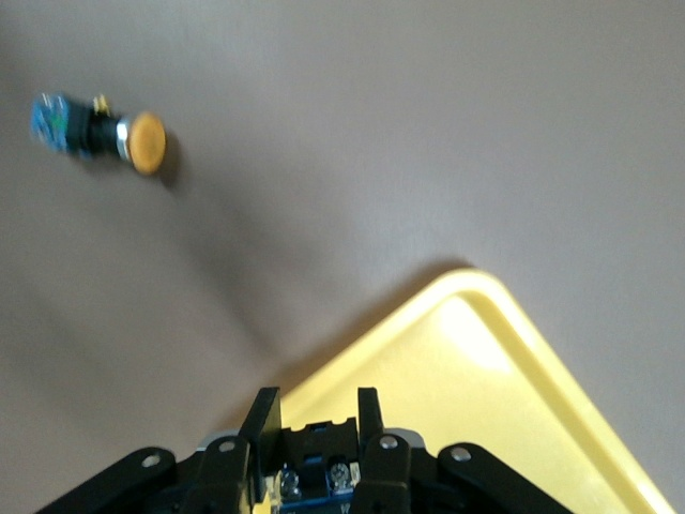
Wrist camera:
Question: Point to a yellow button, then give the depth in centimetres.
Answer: [148, 144], 27.7cm

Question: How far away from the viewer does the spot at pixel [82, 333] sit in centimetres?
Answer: 31.6

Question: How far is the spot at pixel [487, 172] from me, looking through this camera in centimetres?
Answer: 30.9

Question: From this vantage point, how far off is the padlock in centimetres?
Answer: Padlock not found.

